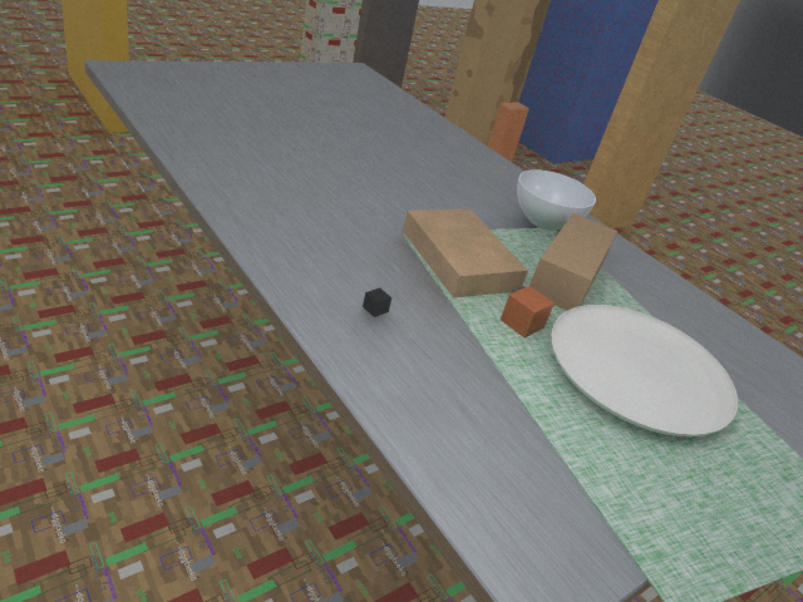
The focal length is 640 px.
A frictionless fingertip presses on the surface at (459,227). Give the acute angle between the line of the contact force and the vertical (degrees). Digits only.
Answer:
0
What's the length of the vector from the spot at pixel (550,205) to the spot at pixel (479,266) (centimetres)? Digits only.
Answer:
24.4
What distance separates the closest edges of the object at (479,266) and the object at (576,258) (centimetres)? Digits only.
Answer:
1.0
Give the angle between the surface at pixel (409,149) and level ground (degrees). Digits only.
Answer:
0
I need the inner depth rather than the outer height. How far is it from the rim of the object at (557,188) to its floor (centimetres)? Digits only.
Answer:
6.8
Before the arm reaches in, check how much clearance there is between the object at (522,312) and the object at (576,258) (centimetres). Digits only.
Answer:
5.4
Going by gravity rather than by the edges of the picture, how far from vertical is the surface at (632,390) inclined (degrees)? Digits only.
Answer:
90
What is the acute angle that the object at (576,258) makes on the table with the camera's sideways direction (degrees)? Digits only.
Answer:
62
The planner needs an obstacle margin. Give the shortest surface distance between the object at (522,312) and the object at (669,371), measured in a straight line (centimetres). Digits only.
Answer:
1.1
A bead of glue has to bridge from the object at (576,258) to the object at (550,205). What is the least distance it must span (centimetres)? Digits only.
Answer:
0.8
